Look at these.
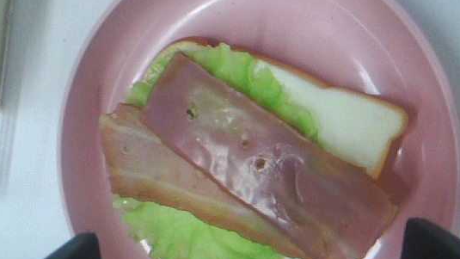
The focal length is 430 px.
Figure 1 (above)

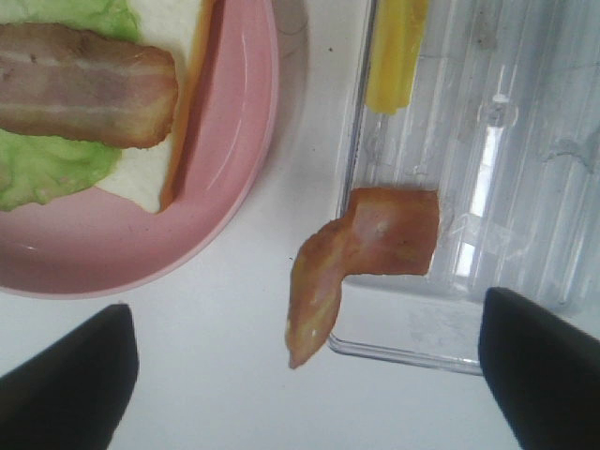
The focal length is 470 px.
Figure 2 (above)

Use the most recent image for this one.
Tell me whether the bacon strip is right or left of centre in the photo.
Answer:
left
